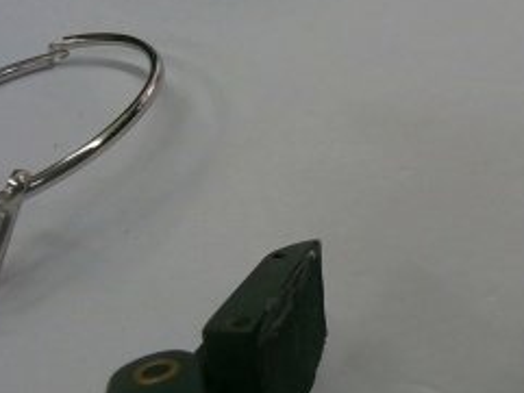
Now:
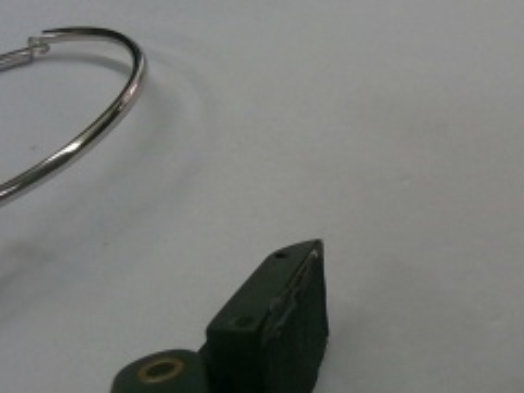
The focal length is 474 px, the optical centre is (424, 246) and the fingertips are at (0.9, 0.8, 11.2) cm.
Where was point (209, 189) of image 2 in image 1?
[222, 182]
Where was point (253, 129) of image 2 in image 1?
[262, 126]
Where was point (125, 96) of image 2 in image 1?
[142, 97]
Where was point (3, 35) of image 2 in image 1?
[23, 41]
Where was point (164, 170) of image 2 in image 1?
[180, 164]
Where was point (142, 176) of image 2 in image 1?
[159, 171]
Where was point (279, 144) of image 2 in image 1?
[286, 140]
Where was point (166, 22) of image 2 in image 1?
[179, 28]
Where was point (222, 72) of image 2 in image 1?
[233, 74]
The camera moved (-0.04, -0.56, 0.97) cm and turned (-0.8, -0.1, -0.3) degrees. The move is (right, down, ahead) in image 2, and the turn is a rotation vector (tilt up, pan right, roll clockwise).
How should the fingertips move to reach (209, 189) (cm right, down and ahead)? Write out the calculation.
Match in image 1: (222, 182)
Lens distortion: small
Corrected for the turn = (222, 182) rotated by (0.8, 0.1, 0.3) degrees = (223, 174)
Disparity in y = 174 - 189 = -15 px
Pixels from centre = 174 - 246 = -72 px
Depth = (focal length × move down - pixels from centre × move ahead) / disparity = (474 × (-0.56) - (-72) × 0.97) / (-15) = (-265.44 - (-69.84)) / (-15) = -195.6 / (-15) = 13.0 cm
Right of the camera = (x - centre x) × depth / focal length = (209 - 424) × 13.0 / 474 = -5.9 cm
Down from the camera = (y - centre y) × depth / focal length = (189 - 246) × 13.0 / 474 = -1.6 cm
From the fingertips = (right, down, depth) - fingertips = (-5.9, -1.6, 13.0) - (0.9, 0.8, 11.2) = (-6.8, -2.4, 1.8) cm
Between the fingers? no
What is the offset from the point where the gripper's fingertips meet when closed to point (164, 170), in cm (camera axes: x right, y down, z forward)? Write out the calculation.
Match in image 1: (180, 164)
Lens distortion: small
Corrected for the turn = (180, 164) rotated by (0.8, 0.1, 0.3) degrees = (181, 156)
Disparity in x = 181 - 164 = 17 px
Pixels from centre = 181 - 424 = -243 px
Depth = (focal length × move right - pixels from centre × move ahead) / disparity = (474 × (-0.04) - (-243) × 0.97) / 17 = (-18.96 - (-235.71)) / 17 = 216.75 / 17 = 12.8 cm
Right of the camera = (x - centre x) × depth / focal length = (164 - 424) × 12.8 / 474 = -7.0 cm
Down from the camera = (y - centre y) × depth / focal length = (170 - 246) × 12.8 / 474 = -2.1 cm
From the fingertips = (right, down, depth) - fingertips = (-7.0, -2.1, 12.8) - (0.9, 0.8, 11.2) = (-7.9, -2.9, 1.6) cm
Between the fingers? no
